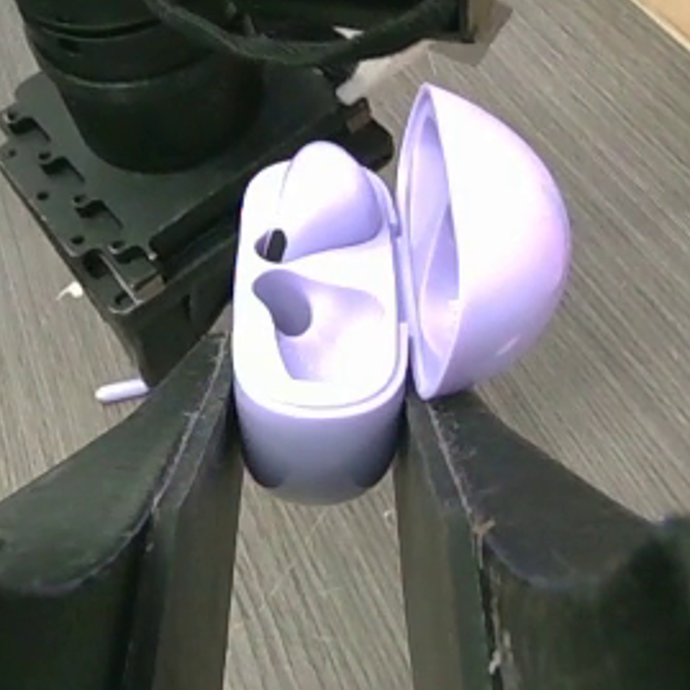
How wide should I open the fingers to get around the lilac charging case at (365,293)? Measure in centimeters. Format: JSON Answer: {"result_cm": 4.5}
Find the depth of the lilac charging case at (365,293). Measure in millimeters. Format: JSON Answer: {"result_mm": 123}
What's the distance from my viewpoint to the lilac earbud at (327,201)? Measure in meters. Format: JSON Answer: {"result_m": 0.130}
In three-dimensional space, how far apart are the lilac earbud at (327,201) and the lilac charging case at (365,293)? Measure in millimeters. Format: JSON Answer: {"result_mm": 14}
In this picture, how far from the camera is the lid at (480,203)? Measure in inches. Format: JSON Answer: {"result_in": 4.4}
